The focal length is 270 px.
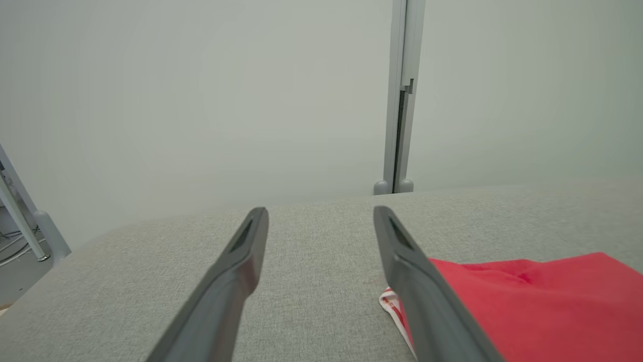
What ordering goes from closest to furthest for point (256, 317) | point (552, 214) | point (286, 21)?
point (256, 317)
point (552, 214)
point (286, 21)

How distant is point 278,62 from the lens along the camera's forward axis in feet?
2.06

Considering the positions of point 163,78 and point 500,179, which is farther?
point 500,179

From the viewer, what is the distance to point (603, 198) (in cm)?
37.2

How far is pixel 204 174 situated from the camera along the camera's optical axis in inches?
28.85

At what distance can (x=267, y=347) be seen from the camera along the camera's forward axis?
19.6 centimetres

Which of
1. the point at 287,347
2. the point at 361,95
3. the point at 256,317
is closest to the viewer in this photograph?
the point at 287,347

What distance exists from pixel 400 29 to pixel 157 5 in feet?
1.75

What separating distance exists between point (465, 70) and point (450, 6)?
14.6 cm

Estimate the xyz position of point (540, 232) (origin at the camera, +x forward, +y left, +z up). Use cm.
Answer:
(29.6, -26.0, -6.0)

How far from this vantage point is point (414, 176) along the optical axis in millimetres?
766

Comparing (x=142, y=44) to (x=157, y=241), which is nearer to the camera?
(x=157, y=241)

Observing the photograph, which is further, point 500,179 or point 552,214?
point 500,179

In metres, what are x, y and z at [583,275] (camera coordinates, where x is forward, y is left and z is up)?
(0.203, -0.221, -0.079)

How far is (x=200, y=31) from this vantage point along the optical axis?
59.4 centimetres

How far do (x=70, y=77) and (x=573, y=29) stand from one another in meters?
1.20

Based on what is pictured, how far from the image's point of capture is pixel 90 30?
57.9 cm

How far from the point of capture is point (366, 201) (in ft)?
1.34

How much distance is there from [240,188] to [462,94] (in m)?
0.64

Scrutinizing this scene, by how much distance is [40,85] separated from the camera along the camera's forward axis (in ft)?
2.02

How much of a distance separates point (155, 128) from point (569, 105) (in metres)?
1.09

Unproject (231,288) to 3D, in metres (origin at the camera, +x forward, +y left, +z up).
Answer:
(0.070, 0.024, -0.029)

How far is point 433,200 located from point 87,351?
42.9cm
